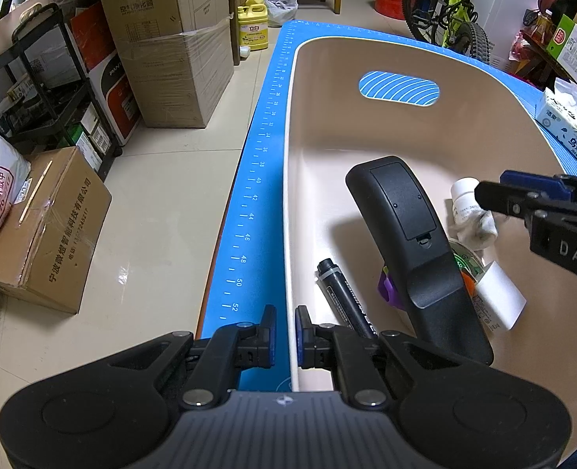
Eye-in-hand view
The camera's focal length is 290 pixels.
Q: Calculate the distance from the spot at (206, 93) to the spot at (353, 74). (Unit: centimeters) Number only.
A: 80.8
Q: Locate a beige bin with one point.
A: (364, 52)
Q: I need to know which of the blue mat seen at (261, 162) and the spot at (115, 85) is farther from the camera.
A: spot at (115, 85)
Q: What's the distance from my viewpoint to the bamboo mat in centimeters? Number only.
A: Not in the image.
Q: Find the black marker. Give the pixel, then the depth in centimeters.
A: (344, 296), 20.4 centimetres
